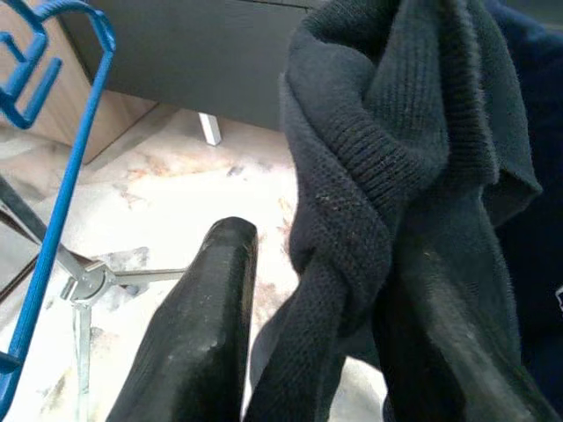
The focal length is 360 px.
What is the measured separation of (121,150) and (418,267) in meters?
1.308

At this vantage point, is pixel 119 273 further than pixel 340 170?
Yes

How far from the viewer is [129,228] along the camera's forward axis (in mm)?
1004

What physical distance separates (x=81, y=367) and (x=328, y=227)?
71.3 centimetres

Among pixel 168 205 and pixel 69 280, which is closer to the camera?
pixel 69 280

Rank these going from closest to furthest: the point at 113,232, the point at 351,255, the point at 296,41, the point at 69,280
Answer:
the point at 351,255, the point at 296,41, the point at 69,280, the point at 113,232

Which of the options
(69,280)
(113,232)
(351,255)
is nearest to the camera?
(351,255)

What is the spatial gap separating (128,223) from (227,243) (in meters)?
1.040

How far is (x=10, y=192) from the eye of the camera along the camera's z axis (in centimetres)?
43.0

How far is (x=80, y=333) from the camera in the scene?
57.6 centimetres

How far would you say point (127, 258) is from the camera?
93.7cm

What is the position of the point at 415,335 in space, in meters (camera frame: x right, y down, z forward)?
(0.022, 0.021, 0.060)

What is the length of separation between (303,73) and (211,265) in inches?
1.79

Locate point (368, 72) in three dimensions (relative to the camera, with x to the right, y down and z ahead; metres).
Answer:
(0.017, -0.029, 0.074)

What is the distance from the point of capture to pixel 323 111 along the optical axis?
0.068 meters

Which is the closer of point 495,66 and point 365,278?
point 365,278

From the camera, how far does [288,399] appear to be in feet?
0.197

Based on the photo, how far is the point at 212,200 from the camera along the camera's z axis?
104.7 centimetres

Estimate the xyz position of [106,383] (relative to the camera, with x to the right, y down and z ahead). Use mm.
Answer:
(-379, 364, 741)

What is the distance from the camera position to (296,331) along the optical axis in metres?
0.062

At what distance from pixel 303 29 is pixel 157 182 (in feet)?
3.631

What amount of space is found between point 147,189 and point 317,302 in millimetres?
1125

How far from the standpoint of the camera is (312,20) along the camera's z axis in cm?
8.5
